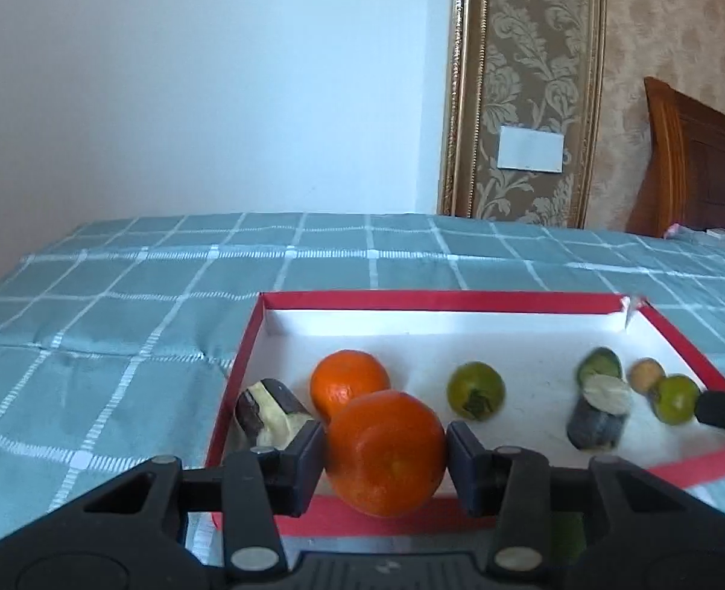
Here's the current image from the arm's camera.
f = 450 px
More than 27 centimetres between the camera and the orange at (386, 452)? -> no
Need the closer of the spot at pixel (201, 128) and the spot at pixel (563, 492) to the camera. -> The spot at pixel (563, 492) is closer to the camera.
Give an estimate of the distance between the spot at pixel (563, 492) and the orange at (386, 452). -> approx 5.3 centimetres
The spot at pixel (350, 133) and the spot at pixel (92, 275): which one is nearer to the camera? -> The spot at pixel (92, 275), by the look of it.
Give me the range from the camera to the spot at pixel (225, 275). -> It's roughly 43.9 centimetres from the lens.
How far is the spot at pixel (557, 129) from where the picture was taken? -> 87.5 centimetres or so.
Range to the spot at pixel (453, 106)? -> It's 77.9 centimetres away.
